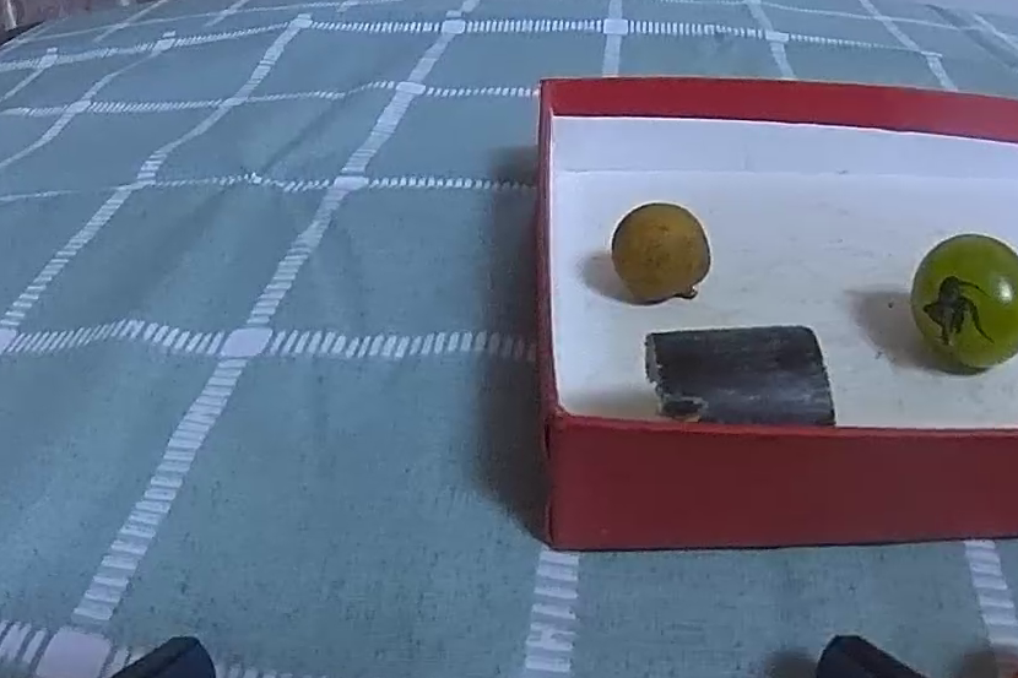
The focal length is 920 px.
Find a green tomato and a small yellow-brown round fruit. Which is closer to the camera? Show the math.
Green tomato: at (975, 304), depth ~ 20.0 cm
Small yellow-brown round fruit: at (655, 244), depth ~ 23.1 cm
Compare the depths: 20.0 < 23.1
Closer: green tomato
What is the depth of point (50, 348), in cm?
23.9
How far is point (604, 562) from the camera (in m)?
0.174
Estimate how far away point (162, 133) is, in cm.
36.8
